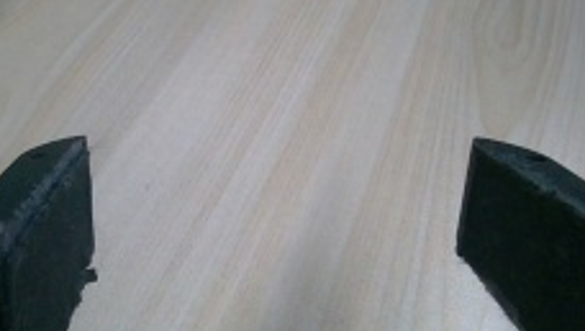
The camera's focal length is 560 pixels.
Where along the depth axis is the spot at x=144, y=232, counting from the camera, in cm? 16.5
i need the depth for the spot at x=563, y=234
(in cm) 8.0
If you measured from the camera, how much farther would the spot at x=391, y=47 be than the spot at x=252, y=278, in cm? 6.6
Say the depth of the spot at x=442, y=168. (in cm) 19.4
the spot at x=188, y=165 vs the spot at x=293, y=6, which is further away spot at x=293, y=6
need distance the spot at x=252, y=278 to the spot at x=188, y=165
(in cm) 4.4
